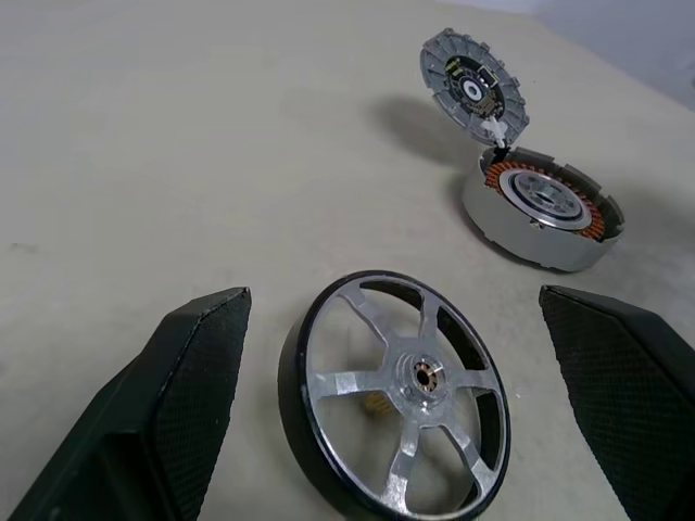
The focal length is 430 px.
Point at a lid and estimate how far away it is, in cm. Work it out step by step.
Position in the image: (471, 84)
Endpoints: (432, 39), (517, 137)
Apparent size = √((517 − 432)² + (137 − 39)²) = 130 px
Physical size ≈ 7.3 cm
Distance = focal length × physical size / apparent size = 430 × 7.3 / 130 = 24.1 cm
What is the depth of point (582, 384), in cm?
8.5
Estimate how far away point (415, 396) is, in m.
0.118
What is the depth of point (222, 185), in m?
0.193
